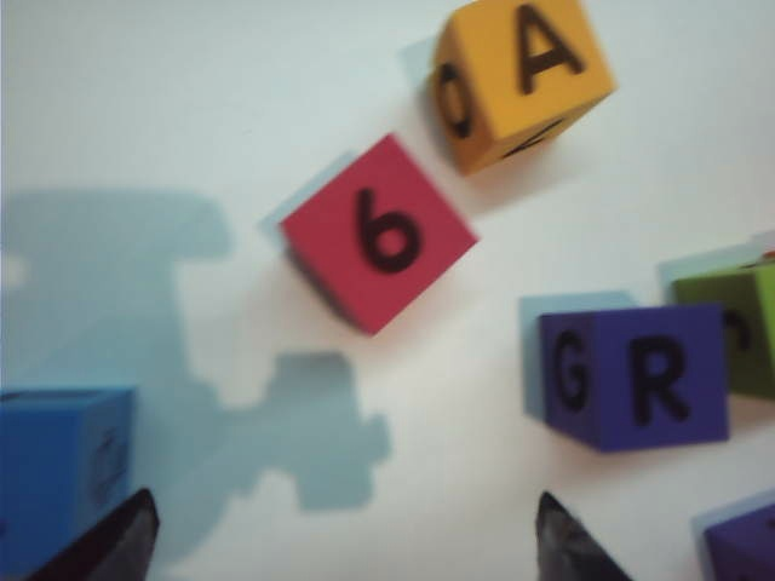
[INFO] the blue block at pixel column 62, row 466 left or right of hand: left
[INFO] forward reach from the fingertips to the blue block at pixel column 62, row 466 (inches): 2.3
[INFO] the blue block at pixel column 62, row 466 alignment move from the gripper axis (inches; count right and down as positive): (-3.7, 2.0)
